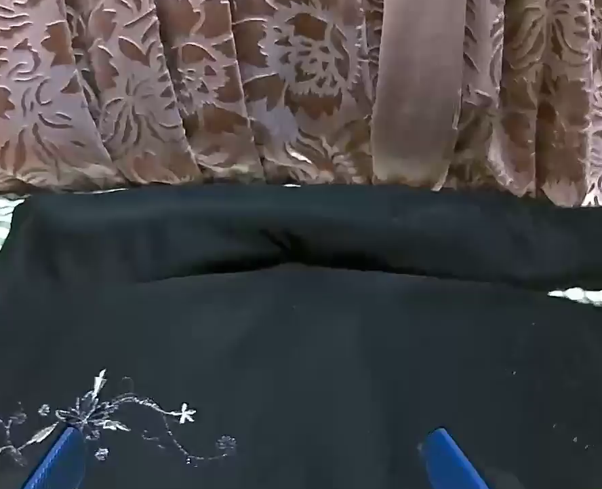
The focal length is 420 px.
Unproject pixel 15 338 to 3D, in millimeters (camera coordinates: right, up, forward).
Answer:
(-213, -63, 254)

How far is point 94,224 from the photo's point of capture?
0.352m

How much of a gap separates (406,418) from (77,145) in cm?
47.5

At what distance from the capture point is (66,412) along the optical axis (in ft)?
0.667

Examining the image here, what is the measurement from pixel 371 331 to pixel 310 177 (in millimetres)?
305

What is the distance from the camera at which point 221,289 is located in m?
0.304

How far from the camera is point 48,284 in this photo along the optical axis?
305 millimetres

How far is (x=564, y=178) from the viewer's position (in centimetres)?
49.2

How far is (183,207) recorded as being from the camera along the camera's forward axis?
348 mm

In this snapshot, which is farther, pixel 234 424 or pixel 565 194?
pixel 565 194

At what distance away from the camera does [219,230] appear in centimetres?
33.3

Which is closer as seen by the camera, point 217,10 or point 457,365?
point 457,365

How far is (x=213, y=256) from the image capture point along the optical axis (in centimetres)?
32.2

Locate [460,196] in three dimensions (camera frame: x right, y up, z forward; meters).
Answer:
(0.188, 0.061, 0.468)

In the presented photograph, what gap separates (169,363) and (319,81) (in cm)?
35.2

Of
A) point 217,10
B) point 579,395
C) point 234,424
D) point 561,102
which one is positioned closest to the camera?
point 234,424

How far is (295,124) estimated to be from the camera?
48.9 cm

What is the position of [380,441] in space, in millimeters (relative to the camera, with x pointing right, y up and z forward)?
(45, -104, 204)

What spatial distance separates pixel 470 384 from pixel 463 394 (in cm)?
1.1

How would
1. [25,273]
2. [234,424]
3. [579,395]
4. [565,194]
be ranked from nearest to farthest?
[234,424] → [579,395] → [25,273] → [565,194]

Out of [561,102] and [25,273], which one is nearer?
[25,273]

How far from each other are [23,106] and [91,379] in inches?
14.81

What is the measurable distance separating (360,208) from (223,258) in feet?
0.420
